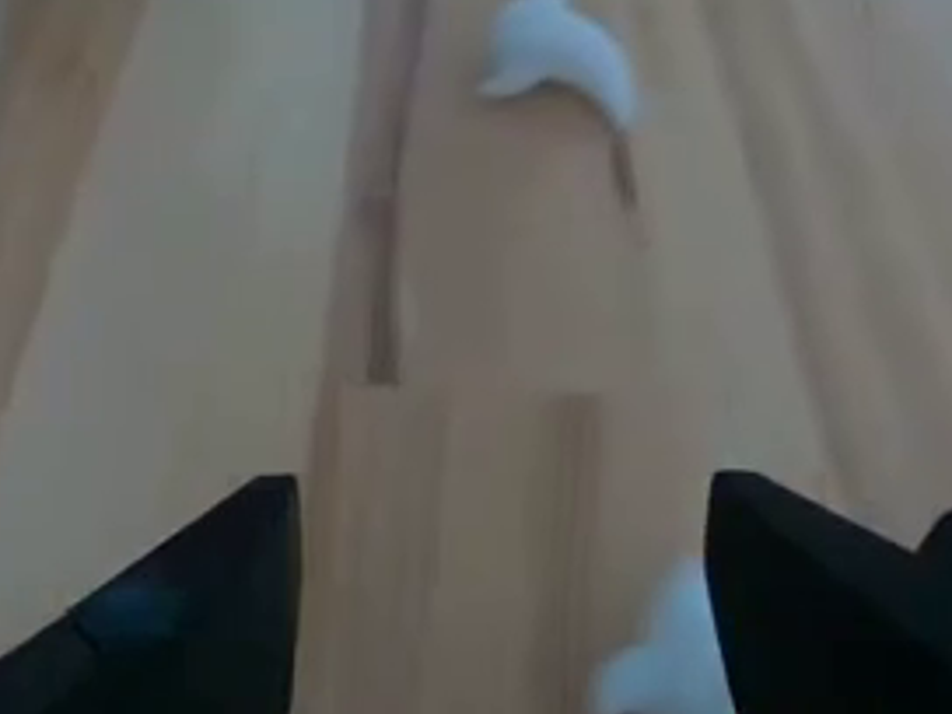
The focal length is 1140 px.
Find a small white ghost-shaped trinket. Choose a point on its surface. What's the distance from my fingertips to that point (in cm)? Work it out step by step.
Where the fingertips would meet: at (497, 516), depth ≈ 10.9 cm
Small white ghost-shaped trinket: at (561, 50), depth ≈ 21.5 cm
Ahead = object depth - fingertip depth = 21.5 - 10.9 = 10.6 cm
Right of the fingertips ≈ 2.2 cm
Down from the fingertips ≈ -7.0 cm
Distance = sqrt(ahead^2 + right^2 + down^2) = sqrt(10.6^2 + 2.2^2 + (-7.0)^2) = 12.9 cm
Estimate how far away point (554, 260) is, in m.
0.182
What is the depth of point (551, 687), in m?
0.132
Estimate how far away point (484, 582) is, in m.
0.141
